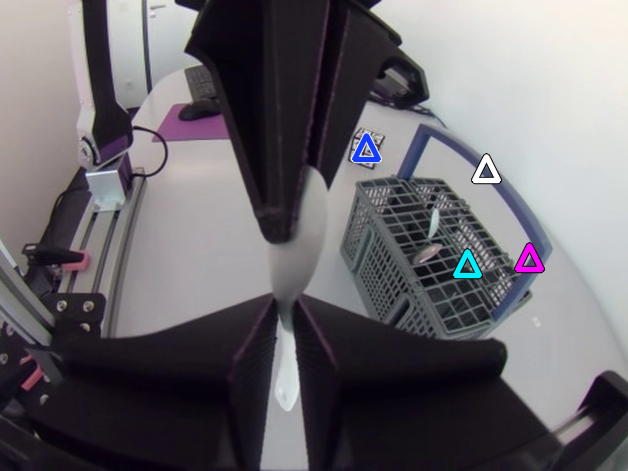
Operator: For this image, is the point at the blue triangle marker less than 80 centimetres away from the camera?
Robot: yes
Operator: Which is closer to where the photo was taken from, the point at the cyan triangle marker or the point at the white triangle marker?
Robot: the point at the white triangle marker
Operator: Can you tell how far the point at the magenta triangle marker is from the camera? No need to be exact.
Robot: around 50 centimetres
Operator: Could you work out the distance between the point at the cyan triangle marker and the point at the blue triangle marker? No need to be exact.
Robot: around 38 centimetres
